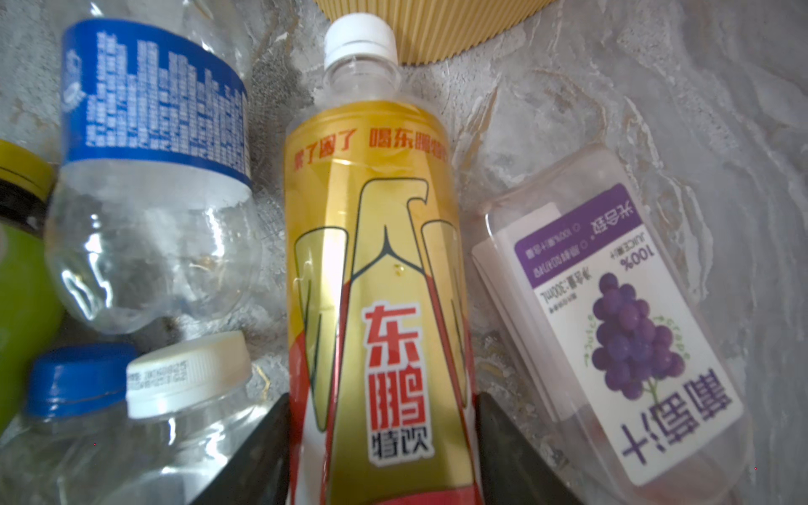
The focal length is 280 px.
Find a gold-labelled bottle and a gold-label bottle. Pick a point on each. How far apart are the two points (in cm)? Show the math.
Gold-labelled bottle: at (371, 219), depth: about 7.8 cm
Gold-label bottle: at (376, 262), depth: about 7.6 cm
Difference in the image plane: about 1.1 cm
Depth difference = 7.8 - 7.6 = 0.2 cm
Straight-line distance = sqrt(difference in the image plane^2 + depth difference^2) = sqrt(1.1^2 + 0.2^2) = 1.1 cm
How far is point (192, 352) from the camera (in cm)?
9.7
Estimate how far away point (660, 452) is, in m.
0.101
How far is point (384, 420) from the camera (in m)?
0.068
